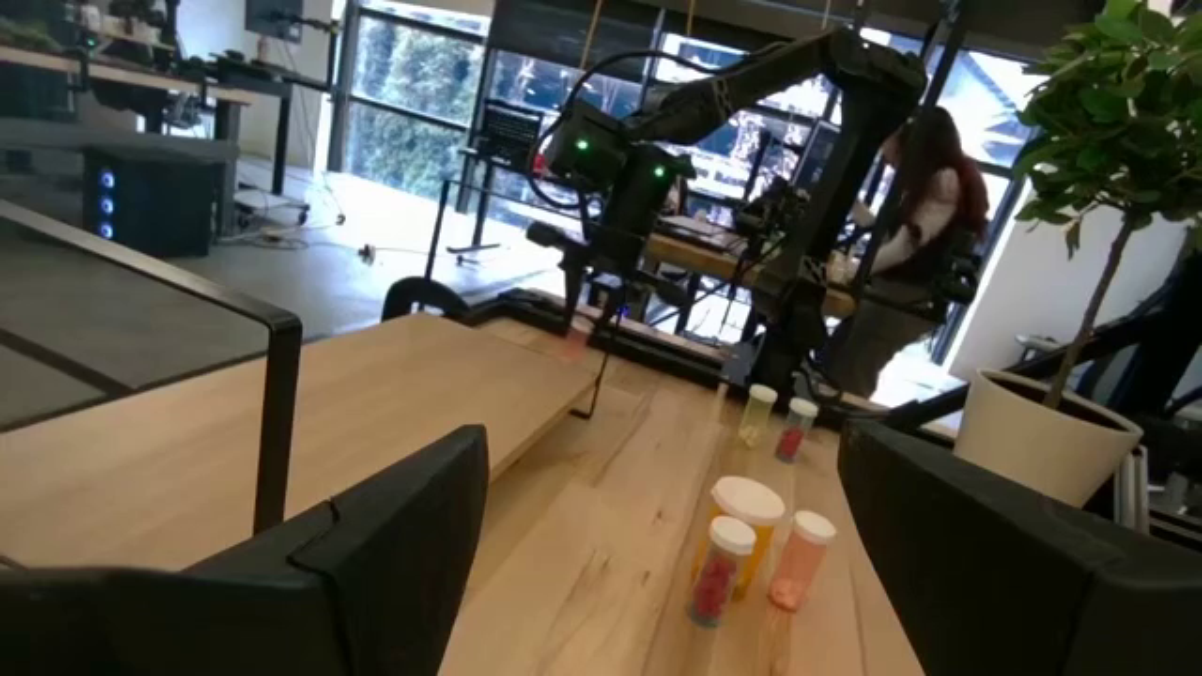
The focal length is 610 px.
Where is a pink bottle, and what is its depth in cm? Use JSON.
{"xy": [812, 536], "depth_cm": 38.1}
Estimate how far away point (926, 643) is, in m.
0.082
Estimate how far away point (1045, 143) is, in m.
0.527
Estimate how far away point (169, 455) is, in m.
0.311
